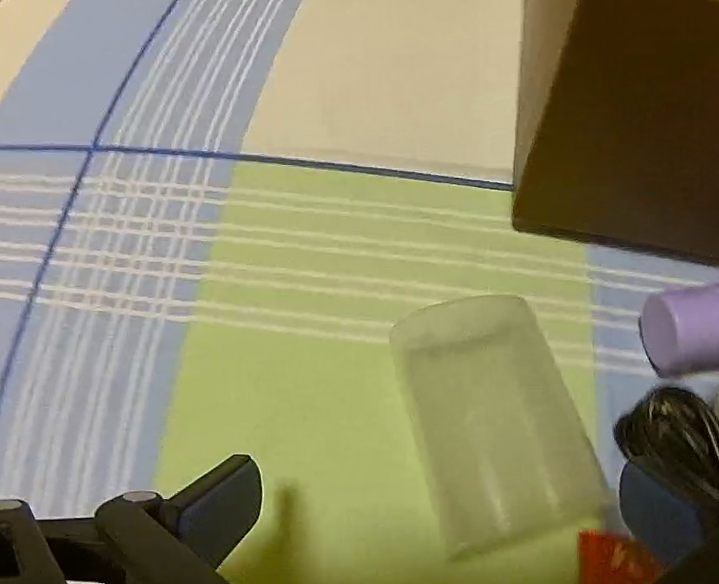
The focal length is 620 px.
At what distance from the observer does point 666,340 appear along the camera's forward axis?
0.193 m

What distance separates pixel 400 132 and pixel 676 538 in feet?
0.663

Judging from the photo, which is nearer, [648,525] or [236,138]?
[648,525]

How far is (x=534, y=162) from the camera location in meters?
0.200

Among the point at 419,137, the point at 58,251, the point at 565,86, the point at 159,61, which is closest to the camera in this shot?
the point at 565,86

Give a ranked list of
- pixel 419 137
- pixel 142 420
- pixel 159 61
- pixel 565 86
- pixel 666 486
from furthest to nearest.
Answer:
pixel 159 61 > pixel 419 137 > pixel 142 420 > pixel 565 86 > pixel 666 486

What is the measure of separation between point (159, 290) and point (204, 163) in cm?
6.1

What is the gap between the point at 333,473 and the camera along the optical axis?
192 mm

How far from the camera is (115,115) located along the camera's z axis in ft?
0.879

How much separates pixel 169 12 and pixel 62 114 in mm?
83

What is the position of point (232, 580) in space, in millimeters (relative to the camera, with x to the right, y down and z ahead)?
(-42, 89, 176)

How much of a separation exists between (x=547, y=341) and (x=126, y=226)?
0.562ft

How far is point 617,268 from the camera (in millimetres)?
227

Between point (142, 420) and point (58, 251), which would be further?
point (58, 251)

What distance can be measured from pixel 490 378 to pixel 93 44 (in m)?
0.265

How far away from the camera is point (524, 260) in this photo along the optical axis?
0.229 m

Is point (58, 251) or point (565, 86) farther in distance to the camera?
point (58, 251)

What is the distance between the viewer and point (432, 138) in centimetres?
25.7

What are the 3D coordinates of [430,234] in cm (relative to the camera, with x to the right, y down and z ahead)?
(2.7, -2.2, 23.5)

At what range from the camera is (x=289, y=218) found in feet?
0.785

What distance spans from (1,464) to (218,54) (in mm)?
210

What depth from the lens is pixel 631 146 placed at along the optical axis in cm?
18.1

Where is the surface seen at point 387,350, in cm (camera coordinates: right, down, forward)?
(0.9, 2.0, 21.3)
